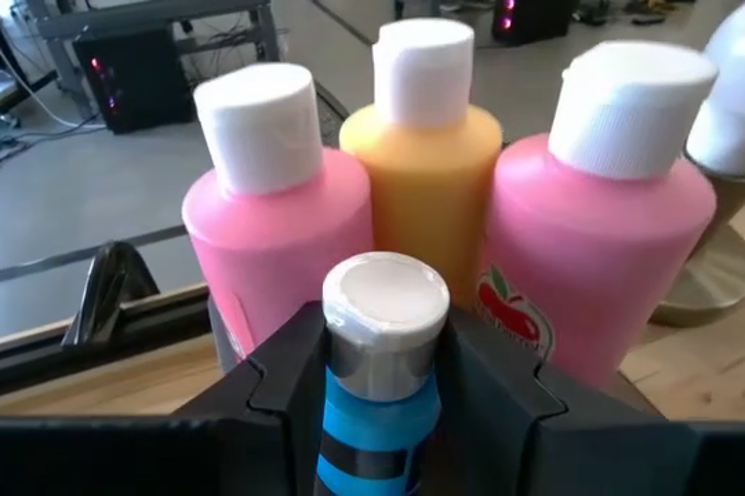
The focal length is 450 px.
Prompt: If this photo were rotated a quarter turn counterclockwise, would the white-capped blue bottle located at 384,290 end up above or below the white cap located at 255,102? Answer in JSON.
Response: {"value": "above"}

Prompt: Once the picture is rotated 180 degrees, which would have the larger top-origin y pixel value, the pink bottle located at 276,207 or the white cap located at 255,102? Answer in JSON.
Response: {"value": "the white cap"}

Prompt: Which side of the white-capped blue bottle located at 384,290 is the inner side, facing the white cap located at 255,102, in the image, right or left? Answer in JSON.
Response: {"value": "left"}

